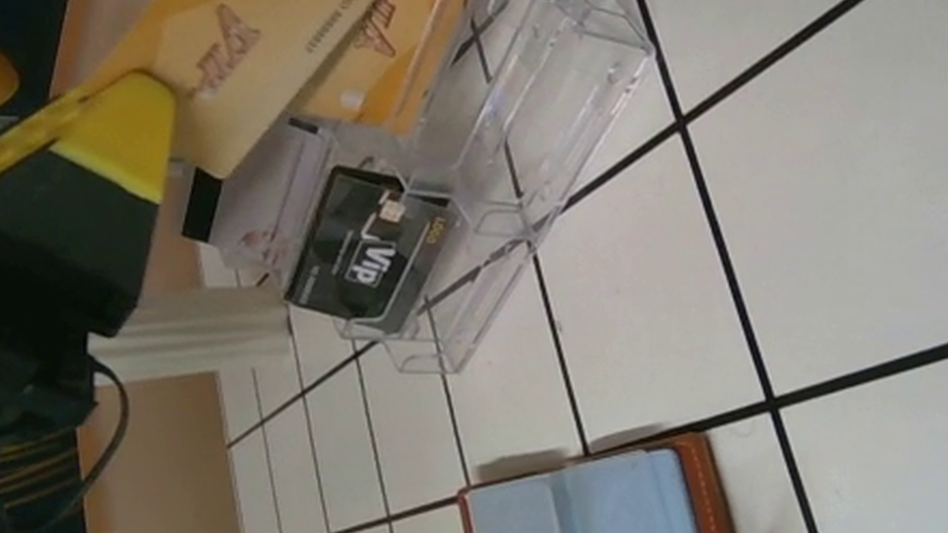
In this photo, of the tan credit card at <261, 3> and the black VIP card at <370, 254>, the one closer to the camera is the tan credit card.
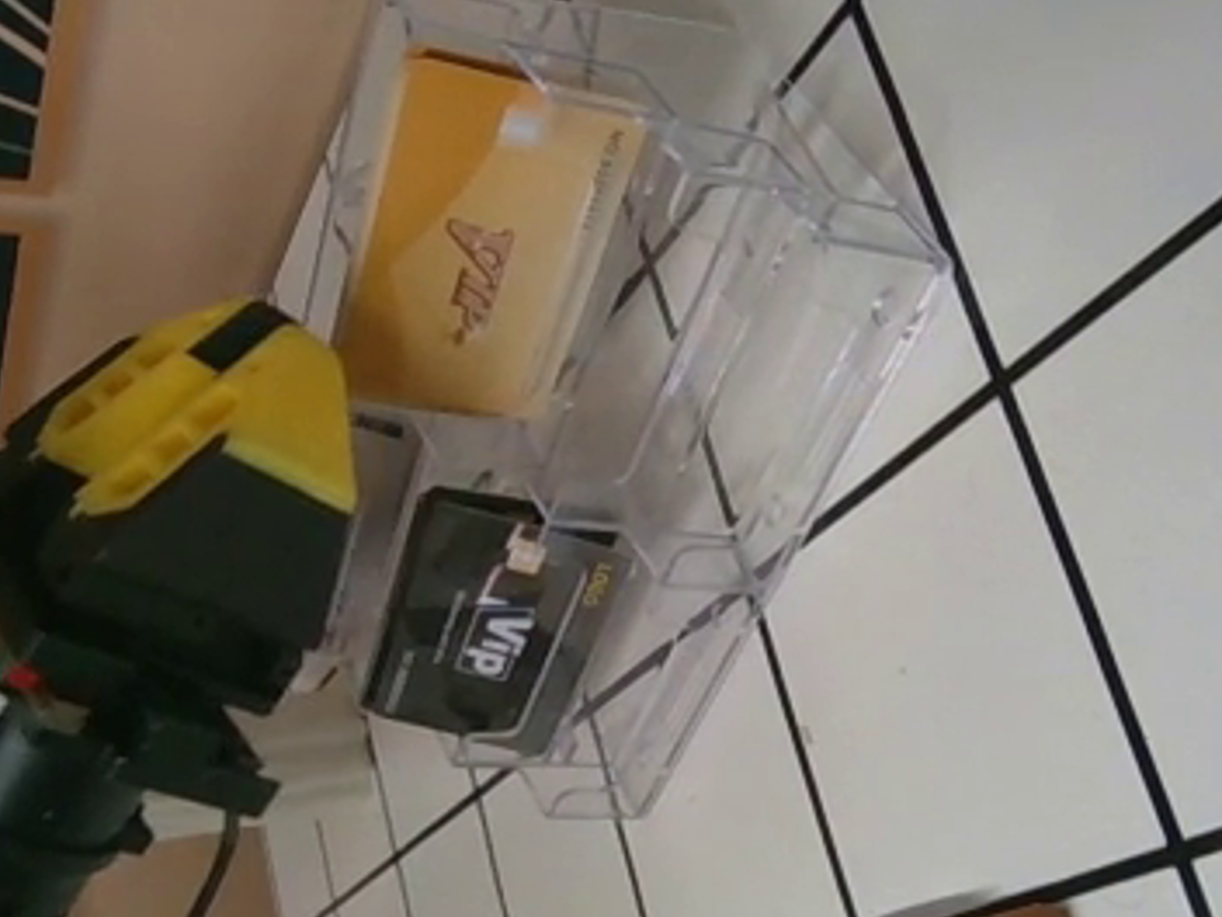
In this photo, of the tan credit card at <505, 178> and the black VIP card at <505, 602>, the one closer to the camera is the tan credit card.
